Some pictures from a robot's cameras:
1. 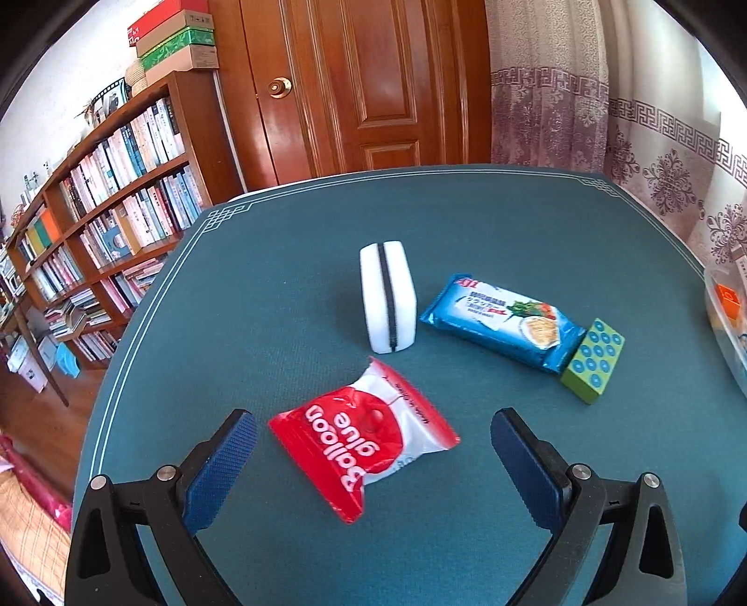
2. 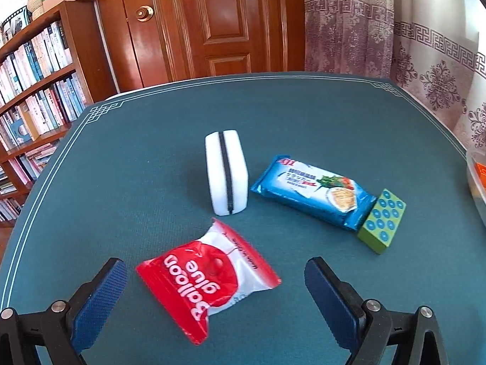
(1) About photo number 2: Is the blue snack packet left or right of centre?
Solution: right
